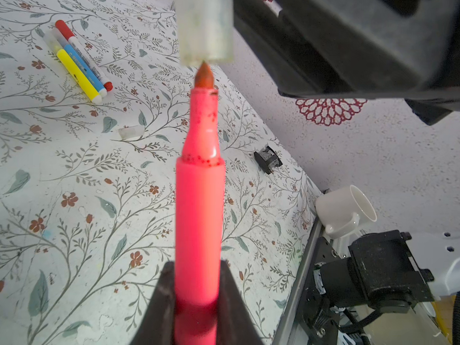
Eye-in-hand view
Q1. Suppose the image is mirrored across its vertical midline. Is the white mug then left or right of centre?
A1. left

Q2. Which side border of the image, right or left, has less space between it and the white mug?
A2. right

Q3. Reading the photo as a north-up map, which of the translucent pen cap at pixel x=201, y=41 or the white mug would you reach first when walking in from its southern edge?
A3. the white mug

